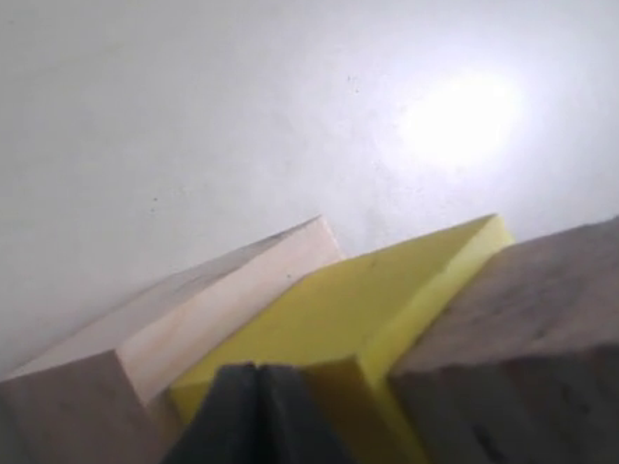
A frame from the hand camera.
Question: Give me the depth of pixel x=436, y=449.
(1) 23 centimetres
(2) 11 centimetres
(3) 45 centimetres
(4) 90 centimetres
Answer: (2) 11 centimetres

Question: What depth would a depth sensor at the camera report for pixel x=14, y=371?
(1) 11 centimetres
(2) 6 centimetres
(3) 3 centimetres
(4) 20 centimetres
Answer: (4) 20 centimetres

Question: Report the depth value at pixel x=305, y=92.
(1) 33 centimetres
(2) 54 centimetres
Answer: (1) 33 centimetres

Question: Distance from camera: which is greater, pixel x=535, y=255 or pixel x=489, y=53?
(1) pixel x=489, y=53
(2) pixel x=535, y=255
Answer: (1) pixel x=489, y=53

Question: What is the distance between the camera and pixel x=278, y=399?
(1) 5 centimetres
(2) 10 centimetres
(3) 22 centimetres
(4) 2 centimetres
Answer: (2) 10 centimetres

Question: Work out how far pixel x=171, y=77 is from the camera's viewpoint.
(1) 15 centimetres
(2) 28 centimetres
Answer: (2) 28 centimetres

